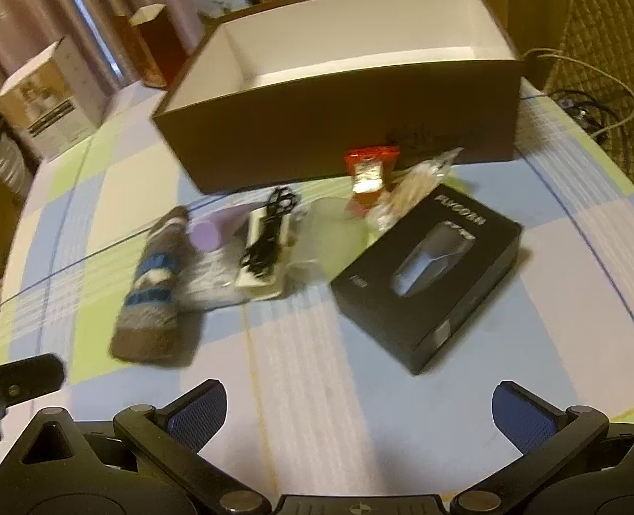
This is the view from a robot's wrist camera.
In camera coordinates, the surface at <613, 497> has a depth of 4.3 cm.
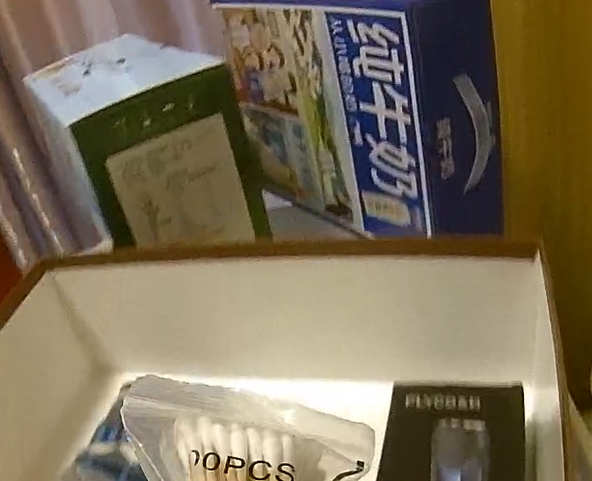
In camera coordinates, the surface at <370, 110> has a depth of 49.2 cm.
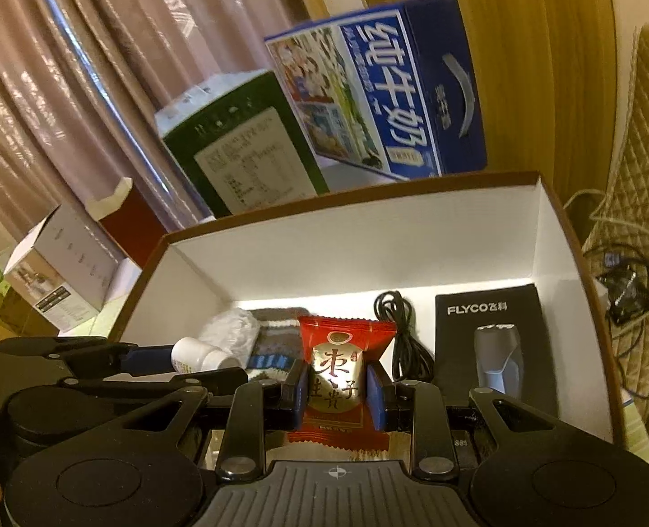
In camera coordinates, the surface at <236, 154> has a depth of 31.4 cm.
